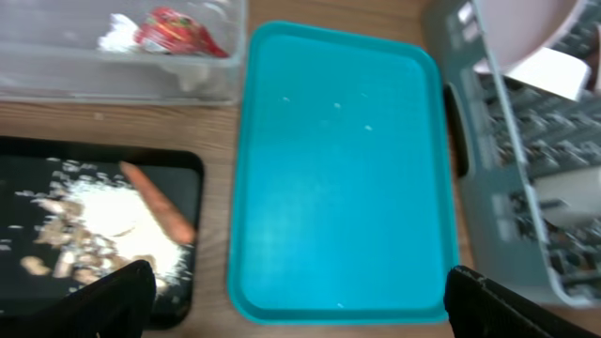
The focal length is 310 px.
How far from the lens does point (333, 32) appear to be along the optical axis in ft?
1.535

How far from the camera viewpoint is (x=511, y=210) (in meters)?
0.381

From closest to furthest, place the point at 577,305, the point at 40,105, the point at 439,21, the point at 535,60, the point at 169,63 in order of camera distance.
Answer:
the point at 169,63, the point at 577,305, the point at 40,105, the point at 535,60, the point at 439,21

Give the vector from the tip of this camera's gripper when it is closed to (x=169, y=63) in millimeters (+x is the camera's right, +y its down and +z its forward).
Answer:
(-132, -141, 212)

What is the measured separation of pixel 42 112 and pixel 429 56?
548 mm

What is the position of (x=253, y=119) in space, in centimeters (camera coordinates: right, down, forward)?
(-6.5, -6.8, 41.3)

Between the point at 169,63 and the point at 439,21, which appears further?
the point at 439,21

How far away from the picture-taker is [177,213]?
1.158 feet

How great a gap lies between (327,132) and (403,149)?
4.68 inches

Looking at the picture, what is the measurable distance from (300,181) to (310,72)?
0.550 ft

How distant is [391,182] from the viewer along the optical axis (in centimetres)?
43.4

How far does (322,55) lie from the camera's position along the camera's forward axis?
0.467 meters

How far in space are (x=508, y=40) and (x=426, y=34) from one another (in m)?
0.133

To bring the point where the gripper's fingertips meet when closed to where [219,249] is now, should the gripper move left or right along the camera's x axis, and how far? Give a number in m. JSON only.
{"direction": "left", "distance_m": 0.097}

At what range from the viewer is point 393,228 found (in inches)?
16.41

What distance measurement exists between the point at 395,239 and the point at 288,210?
15.2 cm

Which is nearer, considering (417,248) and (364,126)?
(417,248)

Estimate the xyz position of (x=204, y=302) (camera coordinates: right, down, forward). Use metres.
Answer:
(-0.110, 0.151, 0.344)

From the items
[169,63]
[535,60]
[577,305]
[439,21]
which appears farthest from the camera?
[439,21]

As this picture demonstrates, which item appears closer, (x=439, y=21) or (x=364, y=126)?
(x=364, y=126)

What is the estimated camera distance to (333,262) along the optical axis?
15.23 inches

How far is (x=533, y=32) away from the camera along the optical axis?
1.329ft

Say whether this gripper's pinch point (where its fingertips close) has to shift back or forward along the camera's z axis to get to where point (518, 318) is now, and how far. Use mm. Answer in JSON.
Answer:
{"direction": "back", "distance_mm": 31}

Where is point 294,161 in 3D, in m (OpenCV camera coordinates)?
(-0.009, -0.010, 0.411)

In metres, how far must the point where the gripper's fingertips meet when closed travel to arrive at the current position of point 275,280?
0.290

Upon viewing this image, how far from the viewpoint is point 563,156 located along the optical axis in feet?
1.408

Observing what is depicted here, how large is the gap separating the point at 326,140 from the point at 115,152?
0.261m
